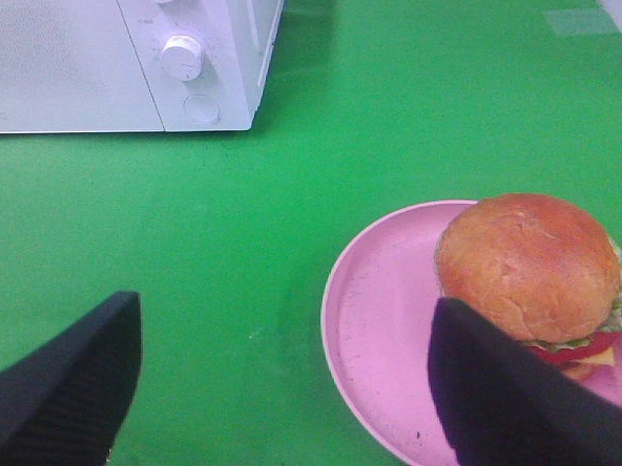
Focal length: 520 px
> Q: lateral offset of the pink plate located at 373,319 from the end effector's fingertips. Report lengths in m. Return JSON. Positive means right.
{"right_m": 0.066}
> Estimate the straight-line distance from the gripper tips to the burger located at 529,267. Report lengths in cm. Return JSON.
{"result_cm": 22.1}
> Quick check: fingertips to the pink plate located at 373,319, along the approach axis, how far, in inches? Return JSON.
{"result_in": 8.9}
